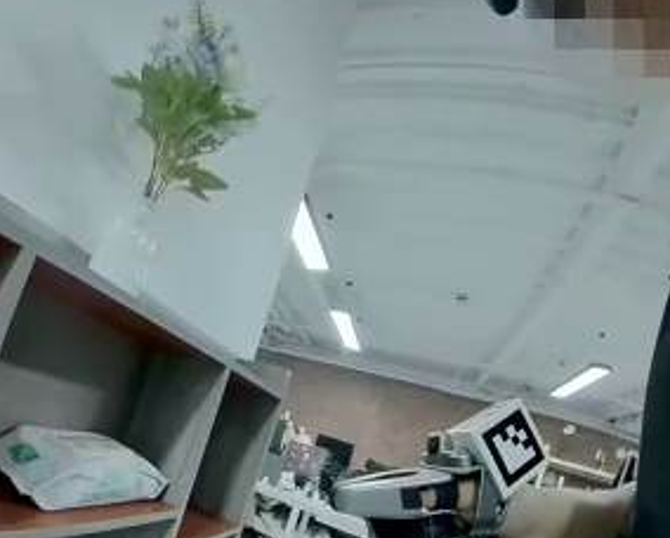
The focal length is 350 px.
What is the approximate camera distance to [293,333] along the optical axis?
4.992 metres

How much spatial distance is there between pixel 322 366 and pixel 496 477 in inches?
207.97

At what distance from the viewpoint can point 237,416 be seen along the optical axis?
2.150 feet

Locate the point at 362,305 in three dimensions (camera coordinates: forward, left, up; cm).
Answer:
(444.3, -33.1, -43.0)

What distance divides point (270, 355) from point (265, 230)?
463.6 cm

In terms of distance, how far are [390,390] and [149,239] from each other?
5.275 m

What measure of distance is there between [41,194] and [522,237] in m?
2.884

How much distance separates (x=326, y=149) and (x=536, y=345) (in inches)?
124.46

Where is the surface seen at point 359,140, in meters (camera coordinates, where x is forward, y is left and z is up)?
(2.312, -0.166, 0.783)

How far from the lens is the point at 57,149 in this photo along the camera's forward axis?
1.040ft

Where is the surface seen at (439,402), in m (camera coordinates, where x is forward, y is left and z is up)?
(5.147, -1.617, -1.859)

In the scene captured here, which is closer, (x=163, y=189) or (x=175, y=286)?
(x=163, y=189)

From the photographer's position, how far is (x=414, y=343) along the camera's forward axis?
5002 mm

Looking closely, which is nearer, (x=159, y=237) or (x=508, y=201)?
(x=159, y=237)

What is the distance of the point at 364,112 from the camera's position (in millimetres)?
2120

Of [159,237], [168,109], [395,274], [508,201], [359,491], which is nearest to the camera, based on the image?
[359,491]

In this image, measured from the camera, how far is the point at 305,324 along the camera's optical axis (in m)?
5.039

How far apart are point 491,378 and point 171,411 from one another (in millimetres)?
5577

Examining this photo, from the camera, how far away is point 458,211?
104.17 inches

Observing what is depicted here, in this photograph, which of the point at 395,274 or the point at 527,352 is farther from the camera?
the point at 527,352

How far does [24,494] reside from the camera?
18.5 centimetres

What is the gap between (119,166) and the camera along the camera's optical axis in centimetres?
40.3

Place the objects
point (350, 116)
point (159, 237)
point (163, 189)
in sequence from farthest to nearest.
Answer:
point (350, 116) → point (159, 237) → point (163, 189)
